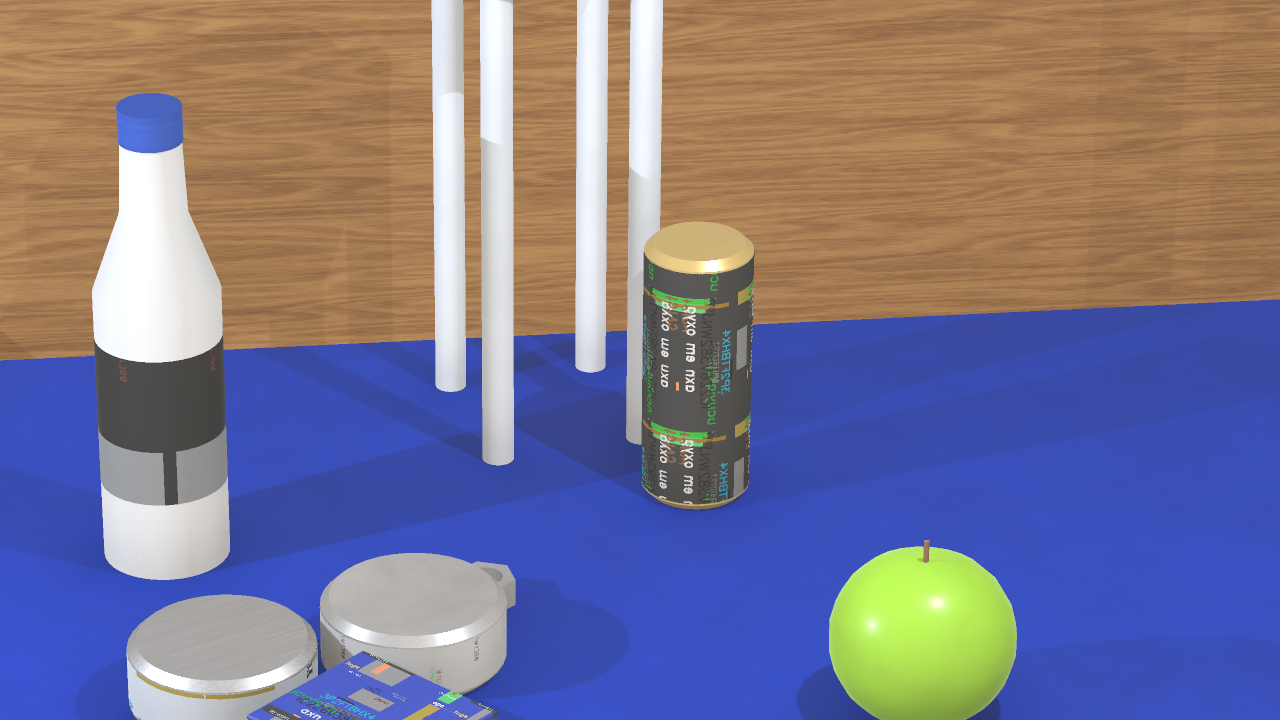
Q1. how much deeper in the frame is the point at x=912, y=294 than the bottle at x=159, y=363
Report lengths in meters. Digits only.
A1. 0.5

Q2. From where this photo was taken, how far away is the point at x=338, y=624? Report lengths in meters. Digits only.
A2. 2.0

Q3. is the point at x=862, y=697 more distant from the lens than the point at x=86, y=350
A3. No

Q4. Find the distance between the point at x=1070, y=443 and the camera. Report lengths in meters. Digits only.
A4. 2.3

